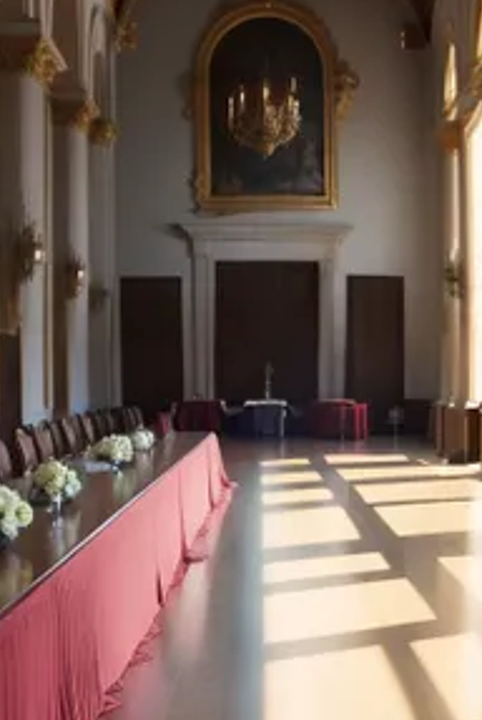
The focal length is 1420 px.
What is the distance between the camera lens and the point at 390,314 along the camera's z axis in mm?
24701

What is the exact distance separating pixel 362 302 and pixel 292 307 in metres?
1.23

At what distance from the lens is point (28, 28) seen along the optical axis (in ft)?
47.6

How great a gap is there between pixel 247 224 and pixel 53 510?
1780cm

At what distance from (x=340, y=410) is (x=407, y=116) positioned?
5.42m

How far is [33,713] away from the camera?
179 inches

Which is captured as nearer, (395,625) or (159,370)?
(395,625)

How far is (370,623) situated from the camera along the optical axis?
766 centimetres

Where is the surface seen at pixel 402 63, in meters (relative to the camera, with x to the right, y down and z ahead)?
(2.85, -5.21, 24.69)

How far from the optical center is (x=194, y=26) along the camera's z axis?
964 inches

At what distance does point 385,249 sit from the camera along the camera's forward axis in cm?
2469

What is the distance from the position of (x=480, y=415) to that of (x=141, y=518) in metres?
11.5

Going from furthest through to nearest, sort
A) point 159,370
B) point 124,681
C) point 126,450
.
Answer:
point 159,370 → point 126,450 → point 124,681

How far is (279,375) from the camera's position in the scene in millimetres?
24543

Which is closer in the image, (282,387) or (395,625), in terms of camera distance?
(395,625)

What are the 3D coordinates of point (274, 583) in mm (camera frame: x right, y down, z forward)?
(216, 1412, 9092)

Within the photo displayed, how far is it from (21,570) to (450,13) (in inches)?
704

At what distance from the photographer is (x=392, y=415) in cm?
2424

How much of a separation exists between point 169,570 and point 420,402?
52.8ft

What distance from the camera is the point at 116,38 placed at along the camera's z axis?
23774 mm

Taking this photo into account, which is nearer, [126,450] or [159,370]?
[126,450]

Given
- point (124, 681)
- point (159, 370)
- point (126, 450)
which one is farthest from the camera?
point (159, 370)

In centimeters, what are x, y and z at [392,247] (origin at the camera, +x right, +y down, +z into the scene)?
(265, -198, 2472)
